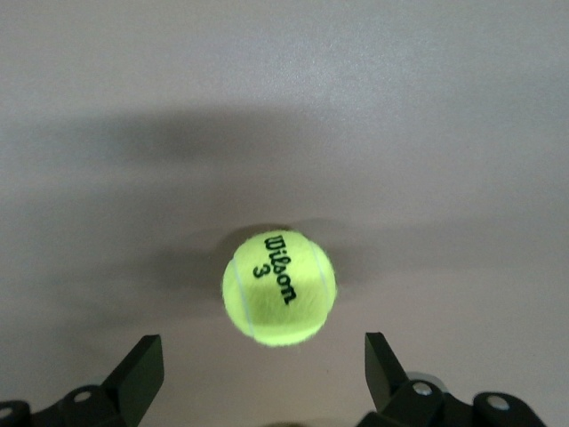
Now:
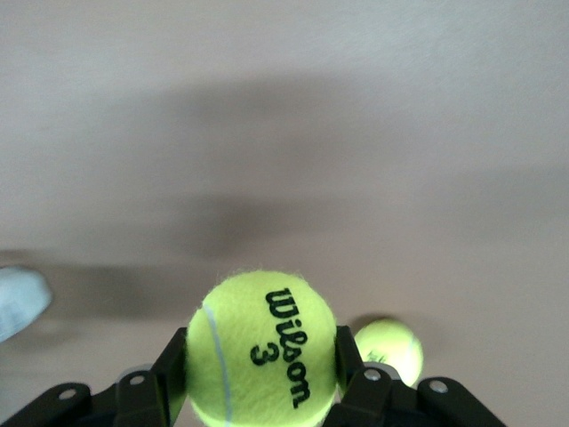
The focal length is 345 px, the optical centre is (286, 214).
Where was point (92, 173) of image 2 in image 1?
out of view
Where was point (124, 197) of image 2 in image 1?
out of view
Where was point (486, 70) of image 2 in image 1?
[391, 128]
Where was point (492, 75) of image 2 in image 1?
[397, 133]
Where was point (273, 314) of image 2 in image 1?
moved
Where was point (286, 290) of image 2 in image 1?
moved
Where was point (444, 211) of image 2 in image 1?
[356, 295]
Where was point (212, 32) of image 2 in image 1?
[29, 66]
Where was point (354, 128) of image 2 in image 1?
[234, 196]
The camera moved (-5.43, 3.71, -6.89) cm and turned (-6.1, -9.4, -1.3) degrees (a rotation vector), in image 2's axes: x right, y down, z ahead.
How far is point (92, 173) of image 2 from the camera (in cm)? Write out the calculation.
Same point in image 1: out of view, so can't triangulate
Depth by eye: about 34.2 cm
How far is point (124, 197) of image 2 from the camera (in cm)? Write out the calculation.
Same point in image 1: out of view, so can't triangulate
Depth by eye: about 34.9 cm
